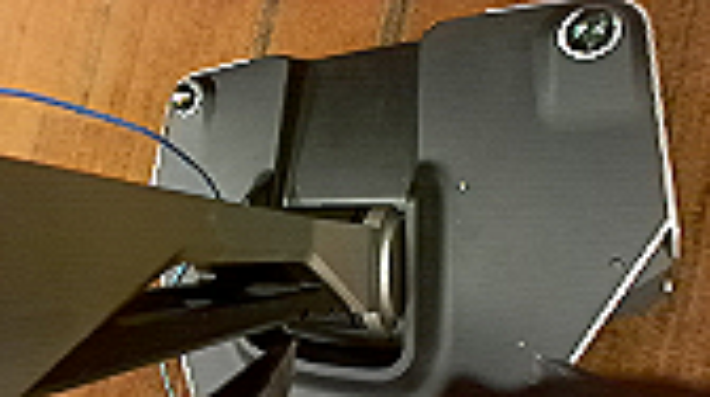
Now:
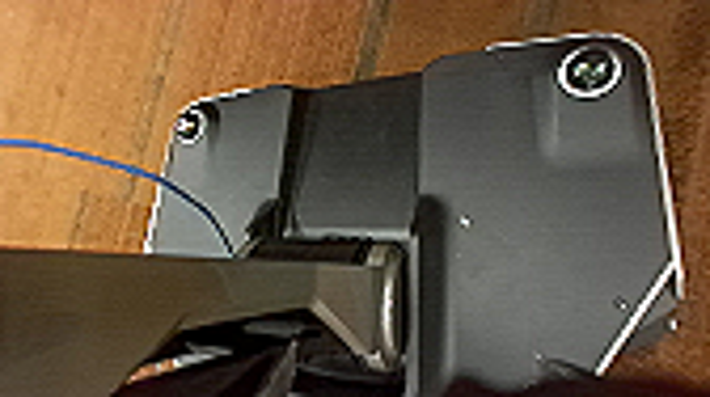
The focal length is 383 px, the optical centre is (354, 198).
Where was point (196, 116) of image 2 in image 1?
[192, 88]
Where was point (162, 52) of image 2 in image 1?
[156, 29]
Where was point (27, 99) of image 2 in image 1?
[20, 79]
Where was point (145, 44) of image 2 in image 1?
[138, 20]
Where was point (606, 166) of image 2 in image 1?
[604, 128]
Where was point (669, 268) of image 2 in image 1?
[665, 226]
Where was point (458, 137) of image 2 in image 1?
[456, 102]
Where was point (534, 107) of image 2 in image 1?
[533, 71]
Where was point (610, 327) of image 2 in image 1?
[606, 285]
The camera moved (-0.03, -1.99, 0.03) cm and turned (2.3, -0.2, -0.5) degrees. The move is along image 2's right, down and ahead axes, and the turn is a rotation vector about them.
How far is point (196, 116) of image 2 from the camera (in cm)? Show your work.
Same point in image 1: (192, 88)
Lens distortion: small
Without the rotation = (192, 88) rotated by (-2.3, 0.2, 0.5) degrees = (196, 103)
Disparity in y = 103 - 116 = -13 px
Pixels from centre = 103 - 198 = -95 px
Depth = (focal length * move down - pixels from centre * move ahead) / disparity = (383 * (-1.99) - (-95) * 0.03) / (-13) = (-762.17 - (-2.85)) / (-13) = -759.32 / (-13) = 58.4 cm
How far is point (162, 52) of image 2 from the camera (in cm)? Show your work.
Same point in image 1: (156, 29)
Lens distortion: small
Without the rotation = (156, 29) rotated by (-2.3, 0.2, 0.5) degrees = (162, 46)
Disparity in y = 46 - 52 = -6 px, too small to triangulate
Depth by eye: about 106.6 cm
